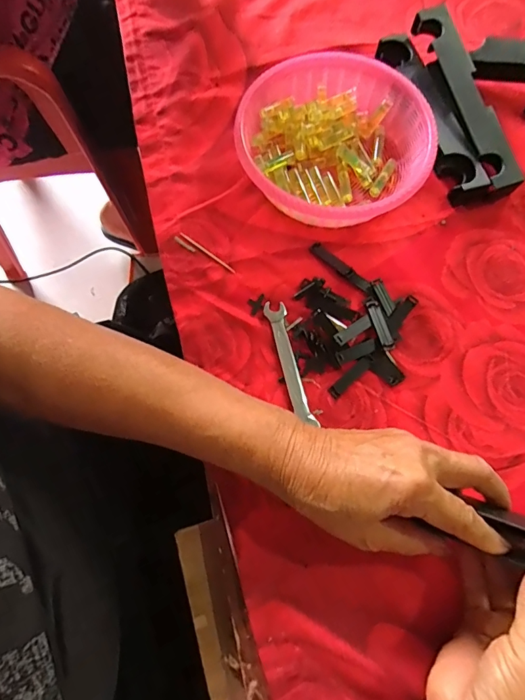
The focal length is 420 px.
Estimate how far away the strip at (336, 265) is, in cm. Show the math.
Edge pixels: (311, 245), (368, 289)
Real span ≈ 6.4 cm
Apparent span = sqrt((368 - 311)^2 + (289 - 245)^2) = 72 px
Distance from the camera = focal length * real span / apparent span = 420 * 6.4 / 72 = 37.3 cm
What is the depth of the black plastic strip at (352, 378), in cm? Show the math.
Edge pixels: (331, 395), (370, 359)
Real span ≈ 4.3 cm
Apparent span = sqrt((370 - 331)^2 + (395 - 359)^2) = 53 px
Distance from the camera = focal length * real span / apparent span = 420 * 4.3 / 53 = 34.1 cm
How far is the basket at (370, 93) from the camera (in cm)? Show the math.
Edge pixels: (234, 140), (437, 140)
Real span ≈ 18.6 cm
Apparent span = 437 - 234 = 203 px
Distance from the camera = focal length * real span / apparent span = 420 * 18.6 / 203 = 38.5 cm
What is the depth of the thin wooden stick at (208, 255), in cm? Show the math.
Edge pixels: (179, 233), (235, 273)
Real span ≈ 6.0 cm
Apparent span = sqrt((235 - 179)^2 + (273 - 233)^2) = 69 px
Distance from the camera = focal length * real span / apparent span = 420 * 6.0 / 69 = 36.5 cm
